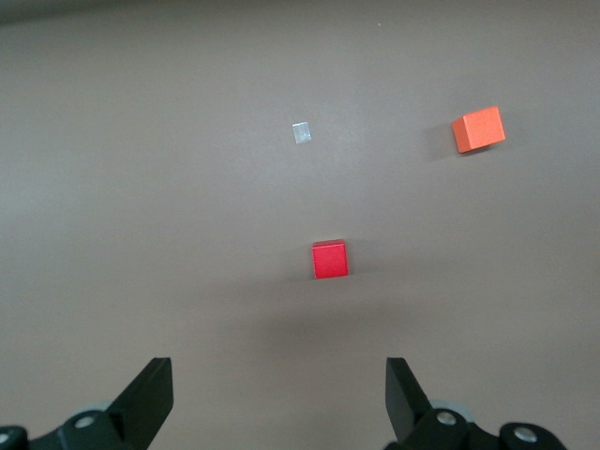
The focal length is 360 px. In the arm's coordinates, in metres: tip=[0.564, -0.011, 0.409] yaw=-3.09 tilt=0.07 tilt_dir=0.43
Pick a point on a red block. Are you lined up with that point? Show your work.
Red block: at (330, 260)
Where the gripper would land: (313, 238)
Error right in the image ≈ 0.026 m
Error up in the image ≈ -0.026 m
Image right, in the arm's axes = (cos(yaw), sin(yaw)) = (cos(-3.09), sin(-3.09)) = (-0.999, -0.052)
Image up, in the arm's axes = (-sin(yaw), cos(yaw)) = (0.052, -0.999)
Move = error right · image right + error up · image up = 0.026 · (-0.999, -0.052) + (-0.026) · (0.052, -0.999) = (-0.027, 0.025) m
Goal = tip + move = (0.564, -0.011) + (-0.027, 0.025) = (0.537, 0.014) m
Length of the move = √((-0.027)² + 0.025²) = 0.037 m
Lined up (within 0.02 m)? 0.037 ≥ 0.02, so no
